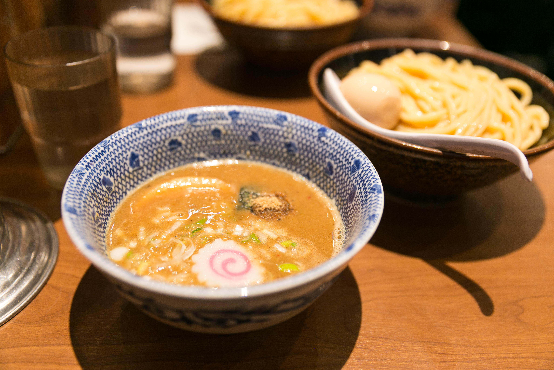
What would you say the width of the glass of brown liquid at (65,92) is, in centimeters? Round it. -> 6 cm
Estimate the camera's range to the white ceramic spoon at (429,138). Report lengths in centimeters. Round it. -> 30 cm
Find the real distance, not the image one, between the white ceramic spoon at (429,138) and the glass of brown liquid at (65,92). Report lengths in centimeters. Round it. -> 21 cm
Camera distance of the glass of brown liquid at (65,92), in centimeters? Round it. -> 31 cm
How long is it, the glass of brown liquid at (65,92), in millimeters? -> 98 mm
